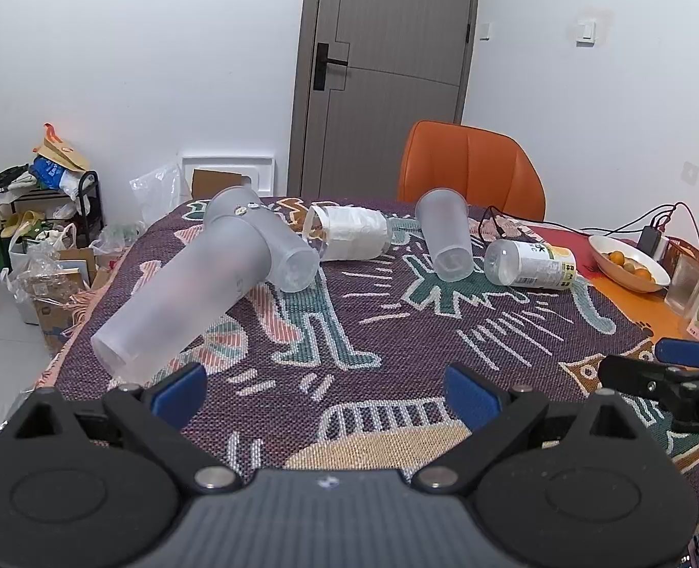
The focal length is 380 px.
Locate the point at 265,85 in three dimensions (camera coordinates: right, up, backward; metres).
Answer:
(-0.372, 0.907, -1.541)

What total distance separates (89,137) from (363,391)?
73.55 inches

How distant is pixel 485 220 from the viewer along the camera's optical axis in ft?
2.287

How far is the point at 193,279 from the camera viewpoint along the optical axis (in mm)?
305

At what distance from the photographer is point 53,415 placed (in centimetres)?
6.7

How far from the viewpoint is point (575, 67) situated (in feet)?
3.269

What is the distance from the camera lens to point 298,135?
1.696 meters

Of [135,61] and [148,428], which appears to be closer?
[148,428]

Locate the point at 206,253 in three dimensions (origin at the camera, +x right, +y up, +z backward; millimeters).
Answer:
(-127, 27, -323)

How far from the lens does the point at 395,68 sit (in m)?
1.611

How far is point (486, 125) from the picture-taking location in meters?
1.596

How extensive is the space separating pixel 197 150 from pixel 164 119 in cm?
22.8

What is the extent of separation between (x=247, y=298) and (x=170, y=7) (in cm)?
164.9

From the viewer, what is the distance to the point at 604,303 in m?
0.453

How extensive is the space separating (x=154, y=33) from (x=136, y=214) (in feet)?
2.991

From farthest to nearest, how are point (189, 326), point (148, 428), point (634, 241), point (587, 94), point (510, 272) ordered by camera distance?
point (587, 94) > point (634, 241) > point (510, 272) > point (189, 326) > point (148, 428)

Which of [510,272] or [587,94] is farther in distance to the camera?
[587,94]

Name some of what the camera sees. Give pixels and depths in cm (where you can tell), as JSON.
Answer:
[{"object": "tall frosted cup", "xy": [188, 297], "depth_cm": 29.8}, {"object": "labelled clear bottle", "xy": [530, 266]}, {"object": "paper-wrapped cup", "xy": [349, 233], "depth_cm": 45.2}, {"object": "orange chair", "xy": [472, 171], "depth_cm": 99.3}]
